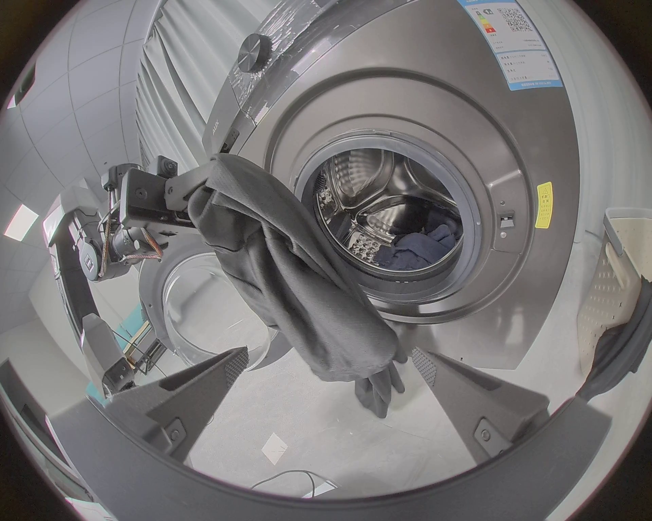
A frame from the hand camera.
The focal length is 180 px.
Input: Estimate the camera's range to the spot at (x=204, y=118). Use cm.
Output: About 82.8 cm
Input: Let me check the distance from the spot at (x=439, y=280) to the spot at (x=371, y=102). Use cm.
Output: About 29.1 cm
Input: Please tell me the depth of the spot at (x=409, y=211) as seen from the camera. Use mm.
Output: About 568 mm
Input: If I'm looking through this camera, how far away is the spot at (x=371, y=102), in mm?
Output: About 152 mm
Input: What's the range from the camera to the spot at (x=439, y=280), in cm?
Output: About 28.0 cm
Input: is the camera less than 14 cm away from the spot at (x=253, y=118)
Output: No
